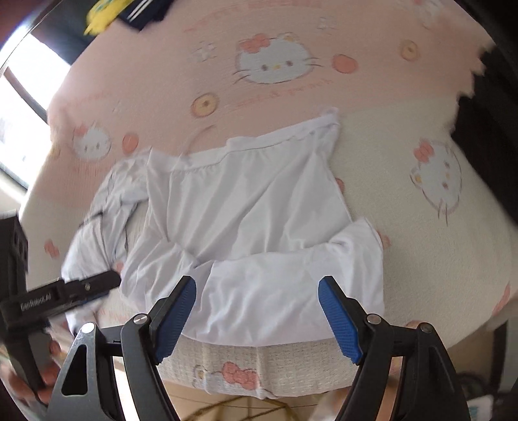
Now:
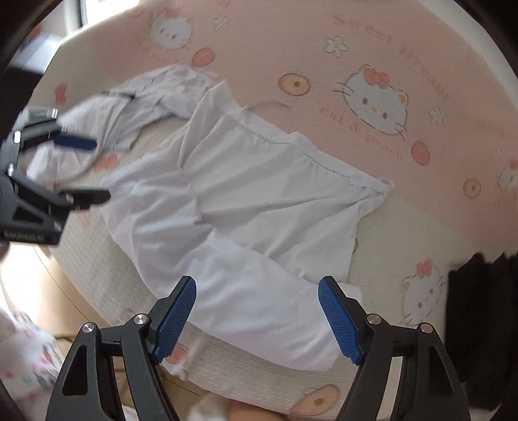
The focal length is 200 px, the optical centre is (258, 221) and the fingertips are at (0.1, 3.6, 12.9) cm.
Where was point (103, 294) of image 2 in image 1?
[172, 366]
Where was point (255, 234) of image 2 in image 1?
[246, 242]
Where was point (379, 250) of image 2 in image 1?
[366, 170]
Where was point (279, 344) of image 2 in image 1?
[316, 318]
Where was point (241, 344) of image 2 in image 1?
[289, 338]
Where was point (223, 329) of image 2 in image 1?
[263, 335]
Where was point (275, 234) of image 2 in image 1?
[261, 229]
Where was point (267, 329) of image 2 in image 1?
[295, 314]
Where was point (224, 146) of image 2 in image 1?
[185, 195]
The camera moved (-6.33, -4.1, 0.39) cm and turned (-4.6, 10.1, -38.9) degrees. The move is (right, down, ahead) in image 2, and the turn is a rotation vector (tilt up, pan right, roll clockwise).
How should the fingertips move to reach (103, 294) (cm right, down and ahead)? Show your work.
Match in image 1: (172, 366)
Lens distortion: too large to triangulate
Estimated depth ≈ 21.0 cm
Right of the camera ≈ -22.5 cm
Down from the camera ≈ 10.5 cm
From the fingertips = (right, down, depth) − fingertips = (-22.5, 10.5, 21.0) − (0.1, 3.6, 12.9) = (-22.6, 6.9, 8.1) cm
Between the fingers? no
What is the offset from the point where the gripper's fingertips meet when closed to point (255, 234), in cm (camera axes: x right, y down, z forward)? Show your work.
Match in image 1: (246, 242)
Lens distortion: small
Corrected for the turn = (246, 242) rotated by (4.6, -10.1, 38.9) degrees = (207, 203)
Shift in x = 207 − 255 = -48 px
Pixels from centre = 207 − 258 = -51 px
Depth = (focal length × move right − pixels from centre × move ahead) / shift = (200 × (-6.33) − (-51) × 0.39) / (-48) = (-1266 − (-19.89)) / (-48) = -1246.11 / (-48) = 26.0 cm
Right of the camera = (x − centre x) × depth / focal length = (255 − 258) × 26.0 / 200 = -0.4 cm
Down from the camera = (y − centre y) × depth / focal length = (234 − 221) × 26.0 / 200 = 1.7 cm
From the fingertips = (right, down, depth) − fingertips = (-0.4, 1.7, 26.0) − (0.1, 3.6, 12.9) = (-0.5, -1.9, 13.1) cm
Between the fingers? no
